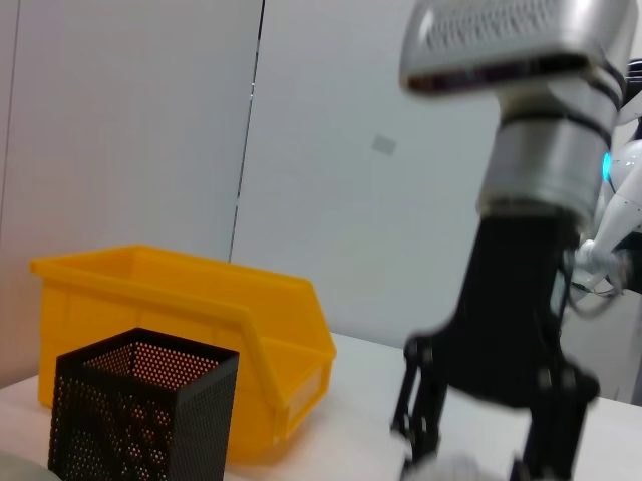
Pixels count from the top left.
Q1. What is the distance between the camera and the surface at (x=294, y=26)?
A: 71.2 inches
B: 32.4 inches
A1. B

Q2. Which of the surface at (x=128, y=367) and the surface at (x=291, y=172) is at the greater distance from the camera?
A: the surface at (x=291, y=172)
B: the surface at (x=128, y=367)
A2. A

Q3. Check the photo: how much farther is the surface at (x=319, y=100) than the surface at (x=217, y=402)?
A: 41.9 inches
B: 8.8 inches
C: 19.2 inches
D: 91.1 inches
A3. C

